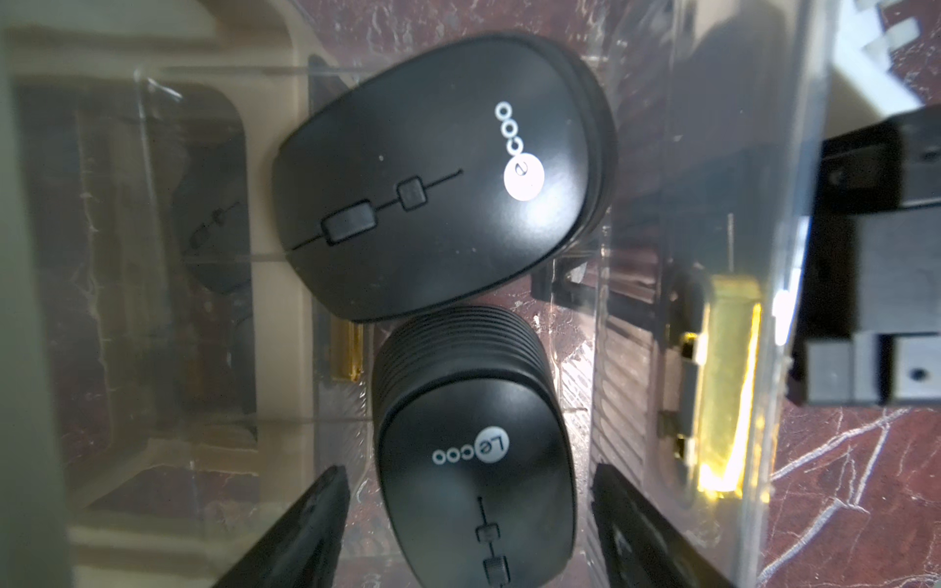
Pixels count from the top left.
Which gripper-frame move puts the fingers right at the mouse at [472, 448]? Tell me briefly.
Estimate: 0.001 m to the right, 0.008 m up and 0.003 m forward.
